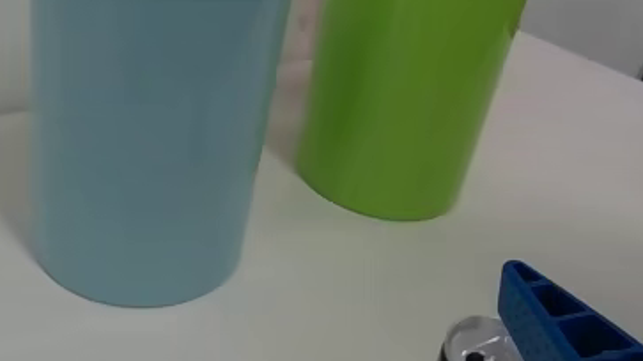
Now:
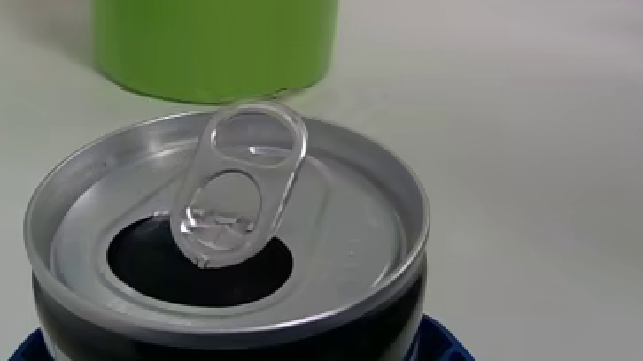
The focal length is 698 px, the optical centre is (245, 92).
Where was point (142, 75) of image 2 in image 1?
[331, 188]
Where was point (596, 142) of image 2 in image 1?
[636, 300]
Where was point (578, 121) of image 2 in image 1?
[628, 281]
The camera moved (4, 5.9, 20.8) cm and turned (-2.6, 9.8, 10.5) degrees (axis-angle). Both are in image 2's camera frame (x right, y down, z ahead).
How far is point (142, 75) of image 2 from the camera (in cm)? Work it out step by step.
In image 1: (331, 188)
Lens distortion: small
With the camera's turn undone = (331, 188) rotated by (2.6, -9.8, -10.5) degrees = (225, 149)
Parallax in x = 225 - 142 = 83 px
Pixels from centre = 225 - 245 = -20 px
Depth = (focal length * move right - pixels from centre * move ahead) / parallax = (698 * 4 - (-20) * 20.8) / 83 = (2792 - (-416)) / 83 = 3208 / 83 = 38.7 cm
